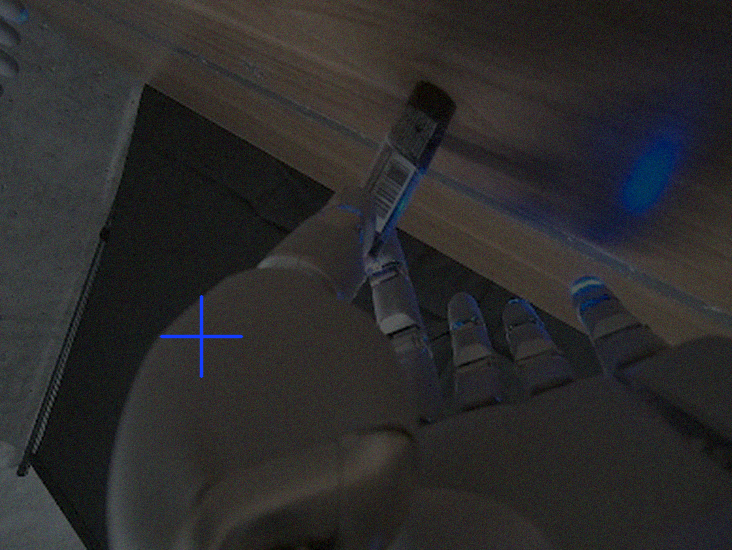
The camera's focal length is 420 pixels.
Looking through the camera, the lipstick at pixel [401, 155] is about 14 cm away.
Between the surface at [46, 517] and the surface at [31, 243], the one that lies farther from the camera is the surface at [46, 517].
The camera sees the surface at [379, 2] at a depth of 13 cm.
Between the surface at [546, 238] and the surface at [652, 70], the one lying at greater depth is the surface at [546, 238].
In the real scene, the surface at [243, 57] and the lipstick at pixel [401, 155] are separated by 16 cm, point to point.
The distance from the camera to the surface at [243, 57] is 25 cm.
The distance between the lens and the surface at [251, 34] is 21 cm.
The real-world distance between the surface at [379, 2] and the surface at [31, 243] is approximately 95 cm.
